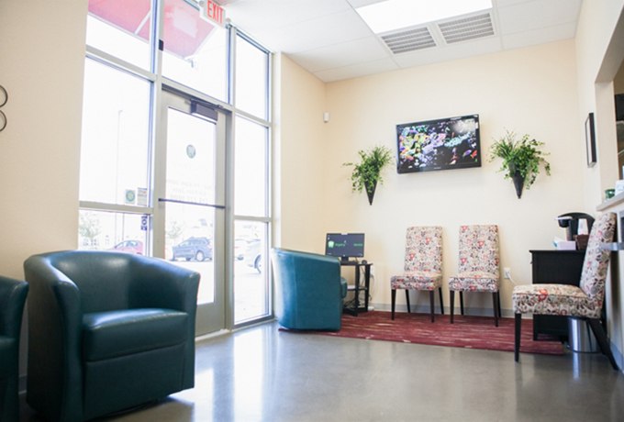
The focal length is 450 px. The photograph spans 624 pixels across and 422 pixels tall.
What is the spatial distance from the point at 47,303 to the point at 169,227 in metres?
1.73

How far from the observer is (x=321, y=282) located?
14.0 feet

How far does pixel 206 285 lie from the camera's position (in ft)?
13.7

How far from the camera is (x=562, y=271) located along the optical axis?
3.68 m

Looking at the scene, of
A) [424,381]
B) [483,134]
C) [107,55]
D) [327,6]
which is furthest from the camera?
[483,134]

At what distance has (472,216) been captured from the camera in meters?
5.27

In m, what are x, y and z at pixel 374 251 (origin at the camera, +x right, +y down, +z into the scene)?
(0.81, 0.53, 5.77)

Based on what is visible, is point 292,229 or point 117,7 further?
point 292,229

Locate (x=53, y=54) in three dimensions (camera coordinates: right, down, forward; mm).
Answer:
(-1649, -999, 2848)

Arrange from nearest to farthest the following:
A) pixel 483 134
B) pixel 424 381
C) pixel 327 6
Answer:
pixel 424 381
pixel 327 6
pixel 483 134

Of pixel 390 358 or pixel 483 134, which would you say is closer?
pixel 390 358

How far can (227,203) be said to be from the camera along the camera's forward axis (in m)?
4.45

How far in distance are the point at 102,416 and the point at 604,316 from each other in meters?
3.65

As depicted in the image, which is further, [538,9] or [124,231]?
[538,9]

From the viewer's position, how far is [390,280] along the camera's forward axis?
17.4 ft

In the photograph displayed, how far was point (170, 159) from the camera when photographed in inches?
153

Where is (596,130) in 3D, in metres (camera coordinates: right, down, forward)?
(2.37, -0.67, 3.70)

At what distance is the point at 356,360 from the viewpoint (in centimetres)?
323

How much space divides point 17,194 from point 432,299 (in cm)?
382

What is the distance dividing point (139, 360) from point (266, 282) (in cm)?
282

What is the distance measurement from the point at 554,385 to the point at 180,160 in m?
3.29

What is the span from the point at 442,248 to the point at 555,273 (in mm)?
1730

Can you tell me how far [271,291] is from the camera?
5.05 metres
